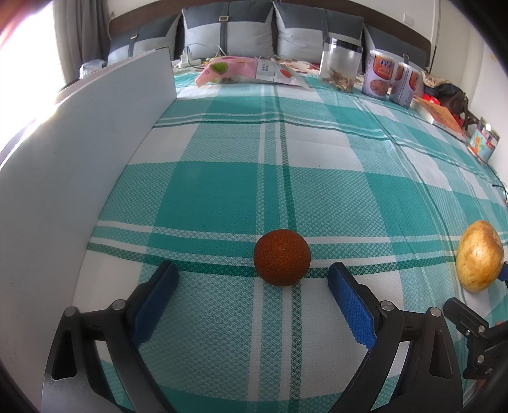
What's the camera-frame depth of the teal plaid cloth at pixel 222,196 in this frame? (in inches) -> Close to 5.8 in.
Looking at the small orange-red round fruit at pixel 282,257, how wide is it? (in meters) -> The small orange-red round fruit at pixel 282,257: about 0.031 m.
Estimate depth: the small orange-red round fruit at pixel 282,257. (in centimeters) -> Around 9.6 cm.
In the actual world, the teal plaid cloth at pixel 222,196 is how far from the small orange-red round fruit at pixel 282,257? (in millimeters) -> My estimate is 73 mm.
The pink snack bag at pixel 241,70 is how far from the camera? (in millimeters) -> 295 mm.
